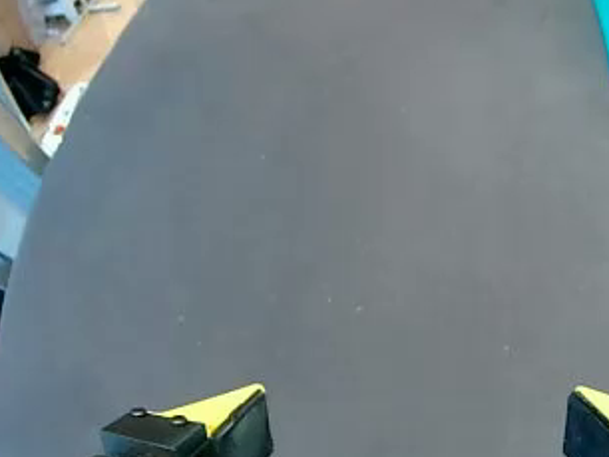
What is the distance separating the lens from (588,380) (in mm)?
279

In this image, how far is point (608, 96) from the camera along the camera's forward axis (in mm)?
385

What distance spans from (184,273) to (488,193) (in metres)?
0.28

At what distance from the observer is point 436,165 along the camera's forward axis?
0.37 metres

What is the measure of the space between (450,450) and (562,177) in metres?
0.28

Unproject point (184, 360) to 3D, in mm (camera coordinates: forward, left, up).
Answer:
(328, 105, -106)

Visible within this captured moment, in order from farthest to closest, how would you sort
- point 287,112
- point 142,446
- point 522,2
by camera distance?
point 522,2 → point 287,112 → point 142,446

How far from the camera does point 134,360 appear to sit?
13.09 inches

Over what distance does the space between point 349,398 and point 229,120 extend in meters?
0.28

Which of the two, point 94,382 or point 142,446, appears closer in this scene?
point 142,446

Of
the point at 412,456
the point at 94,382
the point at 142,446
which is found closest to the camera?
the point at 142,446

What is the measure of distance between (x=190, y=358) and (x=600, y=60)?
1.881 ft

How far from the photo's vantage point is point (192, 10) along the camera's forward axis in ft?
1.60

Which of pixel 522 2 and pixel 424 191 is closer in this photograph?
pixel 424 191

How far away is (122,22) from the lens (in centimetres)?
163.7

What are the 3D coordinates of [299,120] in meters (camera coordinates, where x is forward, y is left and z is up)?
(0.401, 0.008, 0.105)

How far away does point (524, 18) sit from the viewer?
440 millimetres

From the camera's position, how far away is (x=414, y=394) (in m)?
0.30

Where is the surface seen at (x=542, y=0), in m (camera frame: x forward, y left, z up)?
(0.455, -0.308, 0.330)

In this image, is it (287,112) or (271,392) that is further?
(287,112)

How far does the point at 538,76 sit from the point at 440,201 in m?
0.21

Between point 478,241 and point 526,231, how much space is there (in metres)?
0.05

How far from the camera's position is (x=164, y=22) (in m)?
0.48
